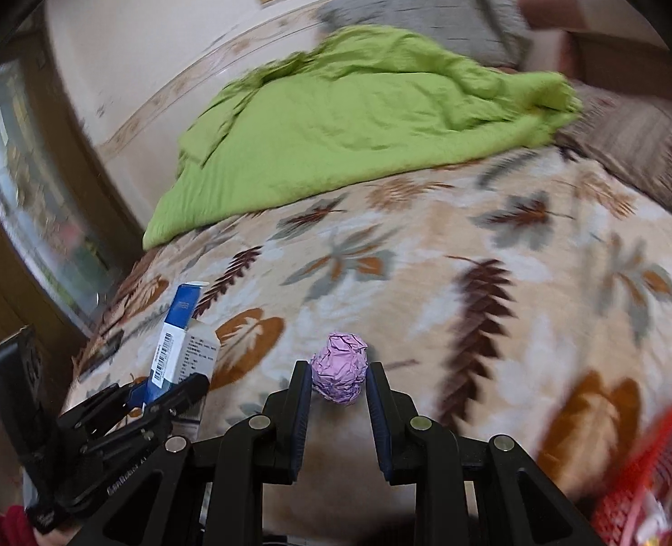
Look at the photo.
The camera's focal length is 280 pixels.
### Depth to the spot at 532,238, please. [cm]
26.6 centimetres

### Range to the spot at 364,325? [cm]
25.5 centimetres

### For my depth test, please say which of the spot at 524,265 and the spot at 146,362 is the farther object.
the spot at 146,362

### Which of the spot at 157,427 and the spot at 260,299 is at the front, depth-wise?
the spot at 157,427

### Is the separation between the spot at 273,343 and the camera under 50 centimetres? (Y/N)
Y

